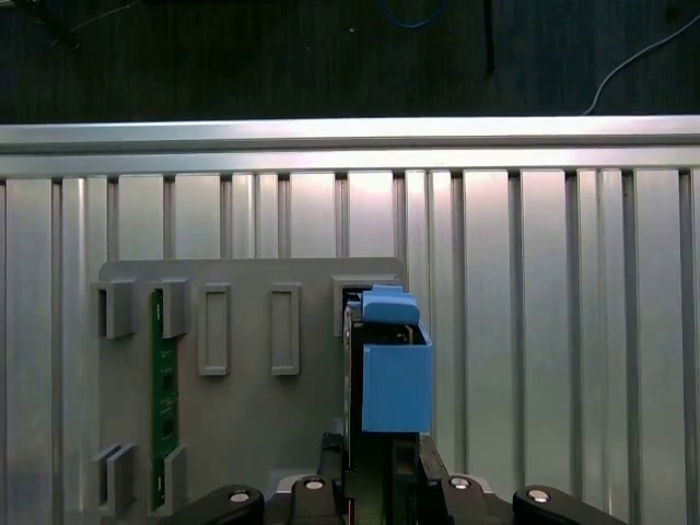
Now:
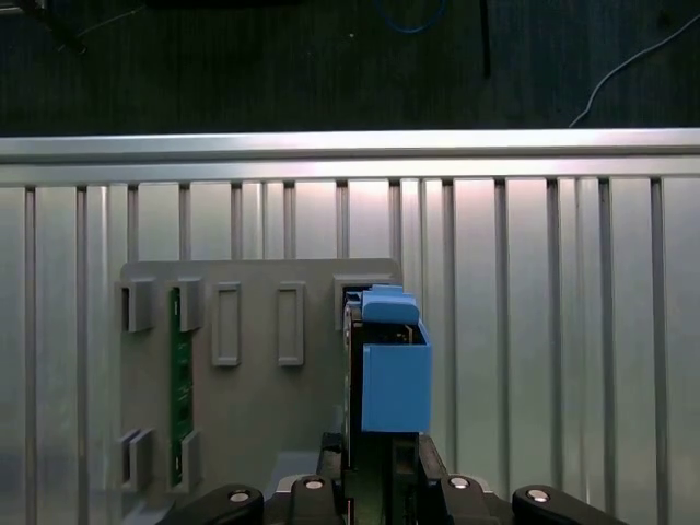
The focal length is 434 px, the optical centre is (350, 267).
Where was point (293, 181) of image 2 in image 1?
[288, 172]
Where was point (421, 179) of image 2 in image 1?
[428, 171]
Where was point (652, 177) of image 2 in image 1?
[680, 169]
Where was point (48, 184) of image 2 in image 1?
[20, 176]
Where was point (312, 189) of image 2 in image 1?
[309, 182]
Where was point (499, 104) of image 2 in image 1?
[502, 100]
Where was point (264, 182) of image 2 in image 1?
[256, 174]
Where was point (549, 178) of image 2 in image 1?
[568, 170]
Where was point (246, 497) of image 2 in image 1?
on the gripper
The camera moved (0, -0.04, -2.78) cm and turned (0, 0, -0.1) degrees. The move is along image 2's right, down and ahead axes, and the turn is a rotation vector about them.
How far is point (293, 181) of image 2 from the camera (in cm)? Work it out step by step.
Match in image 1: (288, 172)
Lens distortion: small
With the camera's turn undone = (288, 172) rotated by (0, 0, 0.1) degrees = (288, 172)
Disparity in y = 172 - 181 = -9 px, too small to triangulate
Depth: about 32.7 cm
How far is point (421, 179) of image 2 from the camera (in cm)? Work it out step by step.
Match in image 1: (428, 171)
Lens distortion: small
With the camera's turn undone = (428, 171) rotated by (0, 0, 0.1) degrees = (428, 171)
Disparity in y = 171 - 179 = -8 px, too small to triangulate
Depth: about 32.8 cm
